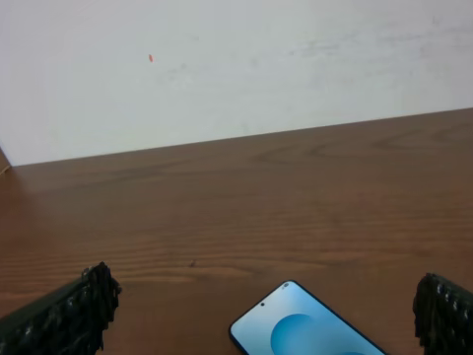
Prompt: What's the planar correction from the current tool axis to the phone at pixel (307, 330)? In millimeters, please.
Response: right by 35 millimetres, down by 146 millimetres

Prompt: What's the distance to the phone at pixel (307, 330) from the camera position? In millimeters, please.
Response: 251 millimetres

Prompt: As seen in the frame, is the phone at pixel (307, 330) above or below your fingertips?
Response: below

